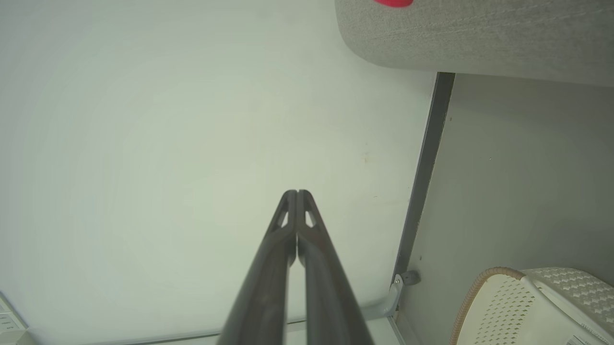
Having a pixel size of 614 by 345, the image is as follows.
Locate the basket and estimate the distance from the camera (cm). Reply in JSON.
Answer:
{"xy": [533, 307], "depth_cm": 40.5}

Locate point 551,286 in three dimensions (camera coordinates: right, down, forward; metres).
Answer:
(0.334, 0.134, 0.298)

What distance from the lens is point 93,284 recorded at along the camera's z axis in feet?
2.198

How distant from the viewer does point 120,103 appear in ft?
1.538

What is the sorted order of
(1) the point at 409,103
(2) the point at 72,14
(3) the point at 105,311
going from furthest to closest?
1. (3) the point at 105,311
2. (1) the point at 409,103
3. (2) the point at 72,14

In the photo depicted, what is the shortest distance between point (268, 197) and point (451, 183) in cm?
49.1

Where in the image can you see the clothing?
[393, 4]

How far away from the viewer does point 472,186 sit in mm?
546

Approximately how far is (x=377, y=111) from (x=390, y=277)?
0.623 metres

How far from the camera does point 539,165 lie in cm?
39.5

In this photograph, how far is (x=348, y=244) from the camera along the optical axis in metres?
0.769

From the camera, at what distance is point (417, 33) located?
0.673 feet

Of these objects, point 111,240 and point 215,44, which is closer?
point 215,44

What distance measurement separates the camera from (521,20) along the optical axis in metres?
0.121

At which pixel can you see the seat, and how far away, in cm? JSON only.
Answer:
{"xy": [479, 34], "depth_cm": 15.2}

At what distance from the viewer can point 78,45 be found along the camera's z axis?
16.11 inches

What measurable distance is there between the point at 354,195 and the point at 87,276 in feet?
2.695

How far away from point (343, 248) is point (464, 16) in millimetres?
697

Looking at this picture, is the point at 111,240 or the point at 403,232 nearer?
the point at 111,240

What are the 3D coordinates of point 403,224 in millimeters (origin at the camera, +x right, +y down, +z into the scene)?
(314, 117, 764)
